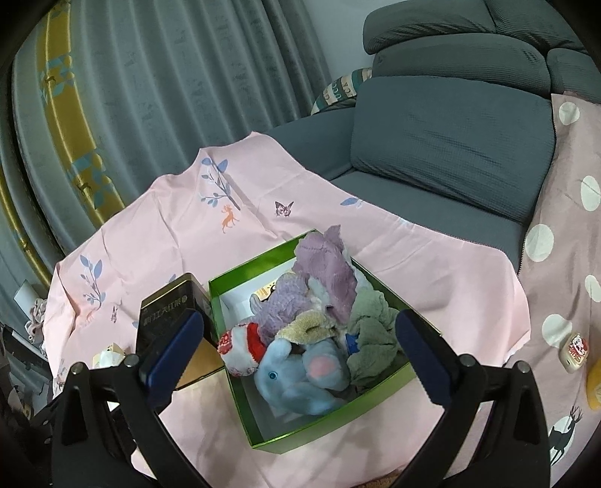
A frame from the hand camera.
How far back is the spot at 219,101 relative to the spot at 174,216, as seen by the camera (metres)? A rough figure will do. about 0.30 m
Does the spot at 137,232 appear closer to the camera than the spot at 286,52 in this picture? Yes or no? yes
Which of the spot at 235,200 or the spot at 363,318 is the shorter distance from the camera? the spot at 363,318
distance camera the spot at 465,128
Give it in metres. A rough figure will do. about 0.41 m
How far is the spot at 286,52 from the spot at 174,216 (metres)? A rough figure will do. about 1.10 m
